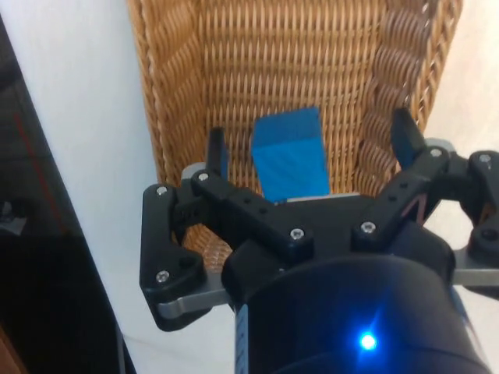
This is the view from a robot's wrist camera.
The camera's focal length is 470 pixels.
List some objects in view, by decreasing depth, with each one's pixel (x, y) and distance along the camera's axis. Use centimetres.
- brown wicker basket: [205, 65]; 35.2 cm
- blue cube: [288, 150]; 32.9 cm

